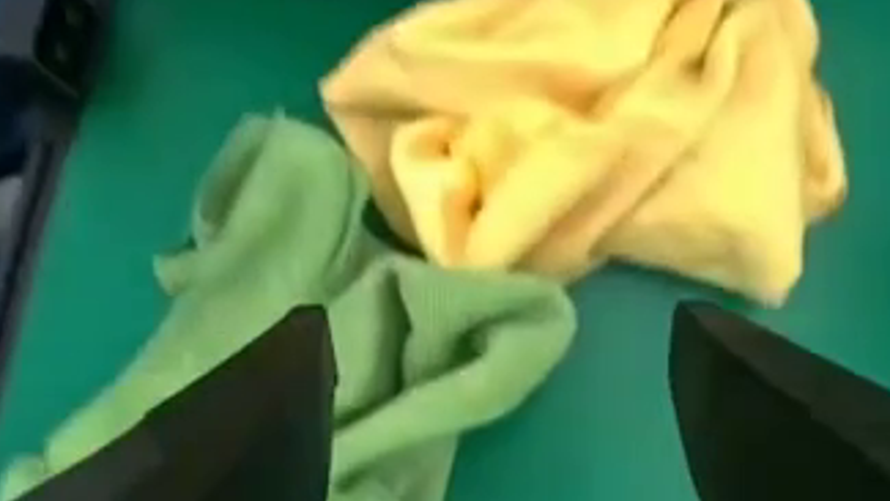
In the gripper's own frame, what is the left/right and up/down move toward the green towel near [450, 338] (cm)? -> Shift 0.2 centimetres right and 8.9 centimetres down.
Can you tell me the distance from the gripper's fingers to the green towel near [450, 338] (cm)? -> It's 18.9 centimetres.
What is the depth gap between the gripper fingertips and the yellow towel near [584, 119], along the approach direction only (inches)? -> About 8.3 inches.
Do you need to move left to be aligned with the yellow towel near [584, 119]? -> No
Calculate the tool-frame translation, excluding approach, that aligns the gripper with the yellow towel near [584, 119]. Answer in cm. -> Move 5.0 centimetres right and 2.6 centimetres down.
